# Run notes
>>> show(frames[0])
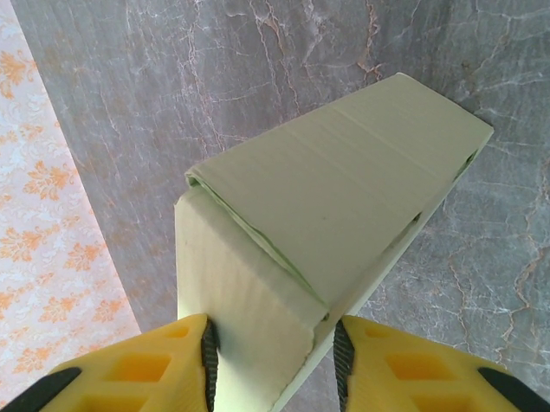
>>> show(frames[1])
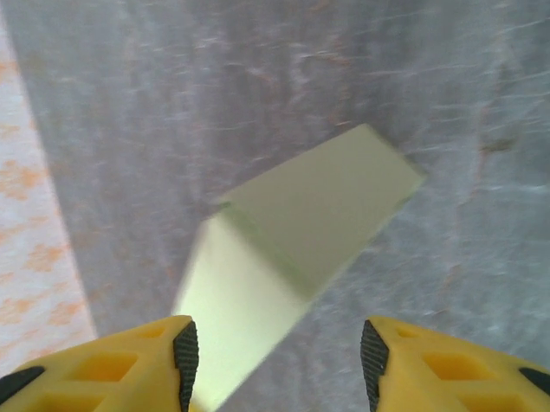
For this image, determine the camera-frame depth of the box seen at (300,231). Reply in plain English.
4.4 inches or so.
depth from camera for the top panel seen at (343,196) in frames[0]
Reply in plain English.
About 3.1 inches.
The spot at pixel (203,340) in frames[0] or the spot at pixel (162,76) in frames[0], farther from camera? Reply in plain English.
The spot at pixel (162,76) in frames[0] sits farther back.
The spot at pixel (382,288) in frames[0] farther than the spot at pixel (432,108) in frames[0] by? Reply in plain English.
About 2.9 inches.
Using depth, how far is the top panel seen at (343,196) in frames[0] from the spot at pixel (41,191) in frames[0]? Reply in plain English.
I get 19.3 inches.
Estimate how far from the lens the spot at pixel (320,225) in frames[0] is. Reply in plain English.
Somewhere near 2.8 inches.
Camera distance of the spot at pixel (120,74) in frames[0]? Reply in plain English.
The depth is 10.4 inches.
